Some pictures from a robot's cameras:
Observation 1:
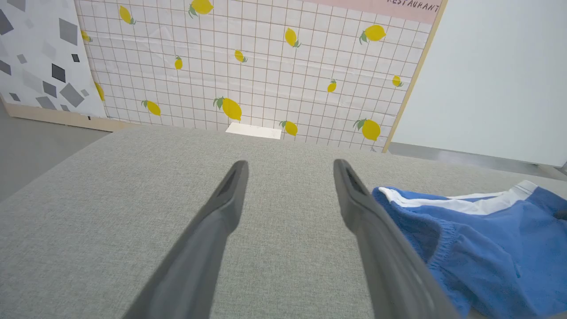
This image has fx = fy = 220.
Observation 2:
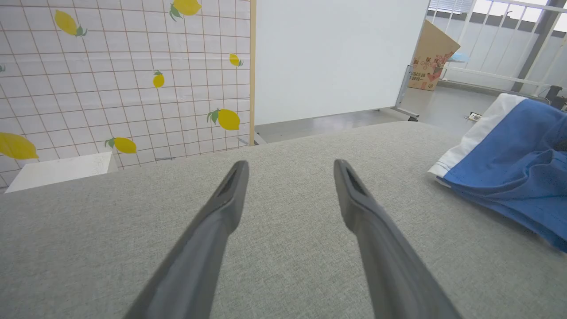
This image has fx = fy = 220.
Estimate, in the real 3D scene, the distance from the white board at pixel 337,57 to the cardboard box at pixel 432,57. Approx. 1.810 metres
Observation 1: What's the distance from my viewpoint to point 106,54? Approx. 0.817 metres
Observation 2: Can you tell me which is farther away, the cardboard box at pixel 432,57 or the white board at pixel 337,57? The cardboard box
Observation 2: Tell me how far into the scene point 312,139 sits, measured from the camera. Approx. 0.374 metres
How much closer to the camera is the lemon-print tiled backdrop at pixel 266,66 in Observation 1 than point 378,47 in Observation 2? 0.386 metres
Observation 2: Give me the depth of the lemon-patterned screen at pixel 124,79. Approx. 0.596 metres
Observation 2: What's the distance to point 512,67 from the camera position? Approx. 2.393 metres
